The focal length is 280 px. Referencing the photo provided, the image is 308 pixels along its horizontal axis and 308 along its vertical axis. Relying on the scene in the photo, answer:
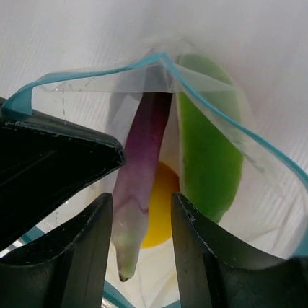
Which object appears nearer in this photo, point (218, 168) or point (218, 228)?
point (218, 228)

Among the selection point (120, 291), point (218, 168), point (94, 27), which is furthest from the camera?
point (120, 291)

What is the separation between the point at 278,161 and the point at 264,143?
0.069ft

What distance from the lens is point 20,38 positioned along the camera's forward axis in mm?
303

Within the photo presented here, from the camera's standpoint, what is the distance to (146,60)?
0.257m

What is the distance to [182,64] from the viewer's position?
0.833 feet

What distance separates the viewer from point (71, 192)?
13.3 centimetres

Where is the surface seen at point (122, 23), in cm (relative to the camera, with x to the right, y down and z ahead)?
(-3.1, -12.5, 27.2)

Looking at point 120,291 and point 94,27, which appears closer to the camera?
point 94,27

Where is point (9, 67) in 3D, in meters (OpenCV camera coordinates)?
(-0.161, -0.096, 0.311)

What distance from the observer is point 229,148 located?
0.740 feet

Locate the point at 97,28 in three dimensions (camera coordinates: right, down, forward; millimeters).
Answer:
(-56, -124, 279)

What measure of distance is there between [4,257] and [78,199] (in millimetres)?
243

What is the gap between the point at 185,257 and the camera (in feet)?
0.320

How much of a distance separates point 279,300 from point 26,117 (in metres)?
0.110

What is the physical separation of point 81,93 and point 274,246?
0.239m

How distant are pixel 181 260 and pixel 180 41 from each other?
8.28 inches

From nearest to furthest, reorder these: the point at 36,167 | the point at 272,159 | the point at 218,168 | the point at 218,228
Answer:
the point at 218,228, the point at 36,167, the point at 218,168, the point at 272,159

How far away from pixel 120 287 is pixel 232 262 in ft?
0.898

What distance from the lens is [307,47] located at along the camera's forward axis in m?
0.234

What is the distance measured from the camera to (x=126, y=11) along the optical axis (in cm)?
27.0

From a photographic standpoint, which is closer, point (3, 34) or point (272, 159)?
point (272, 159)

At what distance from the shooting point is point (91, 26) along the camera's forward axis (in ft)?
0.920
